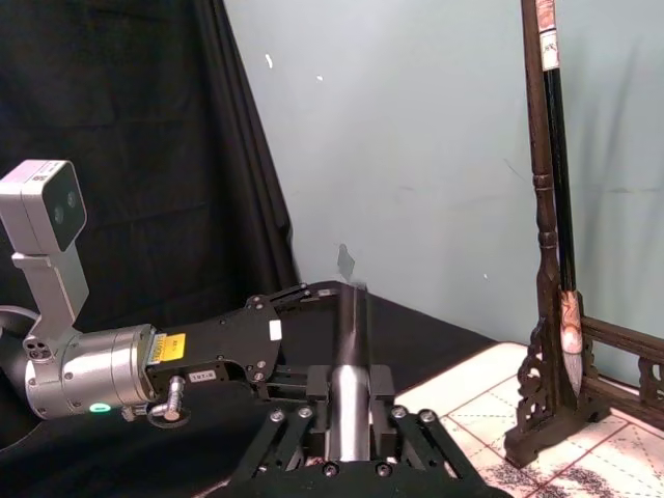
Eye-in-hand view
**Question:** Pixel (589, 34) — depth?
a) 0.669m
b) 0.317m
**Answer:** b

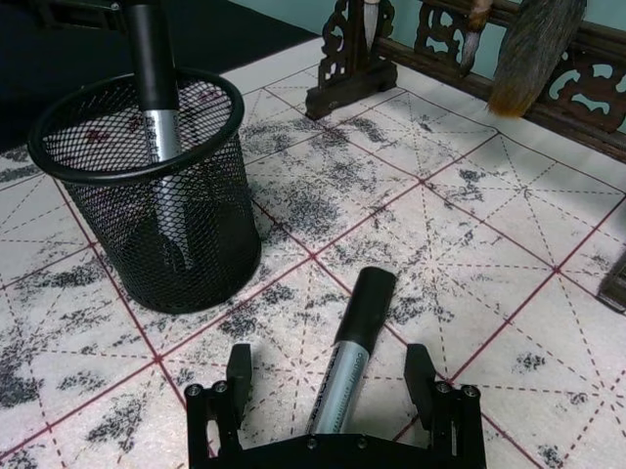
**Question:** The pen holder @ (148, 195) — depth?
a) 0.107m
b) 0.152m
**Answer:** b

